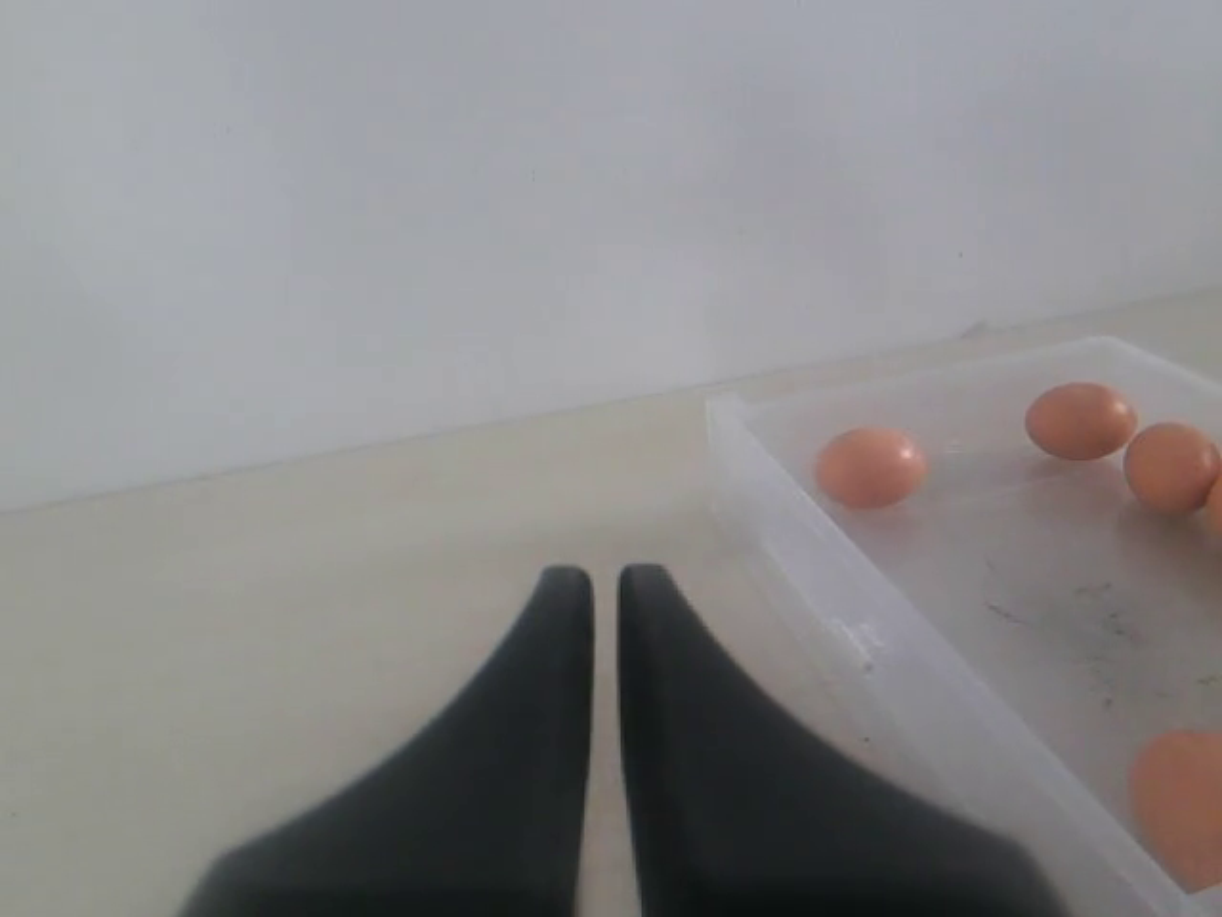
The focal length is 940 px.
depth reading for the brown egg at (871, 467) ... 48 cm
grip width for the brown egg at (871, 467) ... 6 cm
